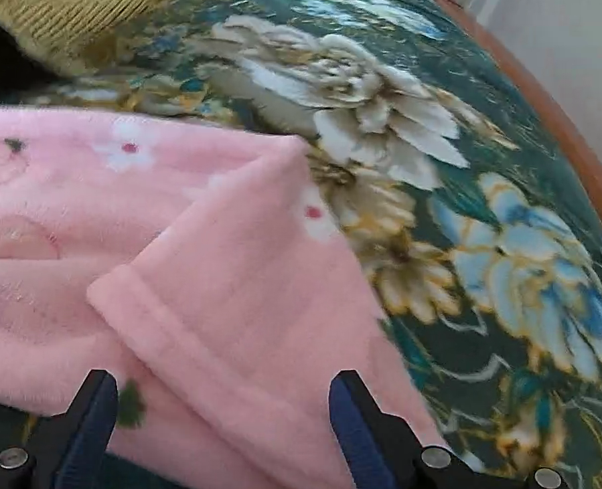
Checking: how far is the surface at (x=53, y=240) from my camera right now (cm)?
~14.6 cm.
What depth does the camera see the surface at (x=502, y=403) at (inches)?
~7.5 in.
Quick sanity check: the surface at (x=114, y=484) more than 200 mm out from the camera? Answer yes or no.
No.
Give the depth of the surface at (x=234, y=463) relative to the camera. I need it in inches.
~4.8 in.
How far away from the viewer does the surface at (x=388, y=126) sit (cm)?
~33.6 cm.
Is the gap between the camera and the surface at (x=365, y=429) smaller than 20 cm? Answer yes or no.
Yes.
